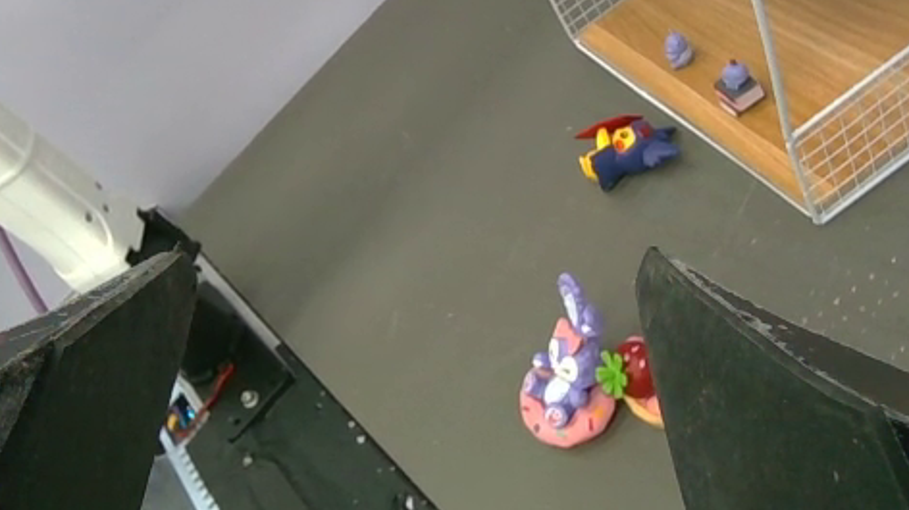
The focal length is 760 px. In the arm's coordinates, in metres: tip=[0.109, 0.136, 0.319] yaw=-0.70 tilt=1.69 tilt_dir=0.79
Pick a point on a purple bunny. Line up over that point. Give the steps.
Purple bunny: pixel (559, 380)
Where the gripper would land: below the picture
Error right in the picture ≈ -0.069 m
Error up in the picture ≈ 0.151 m
Picture right, in the arm's axes = (cos(yaw), sin(yaw)) = (cos(-0.70), sin(-0.70)) = (0.765, -0.644)
Picture up, in the arm's axes = (-sin(yaw), cos(yaw)) = (0.644, 0.765)
Move = error right × picture right + error up × picture up = -0.069 × (0.765, -0.644) + 0.151 × (0.644, 0.765) = (0.044, 0.160) m
Goal = tip + move = (0.109, 0.136) + (0.044, 0.160) = (0.153, 0.296) m
Length of the move = √(0.044² + 0.160²) = 0.166 m
Lined up before the move (within 0.02 m)? 0.166 ≥ 0.02, so no
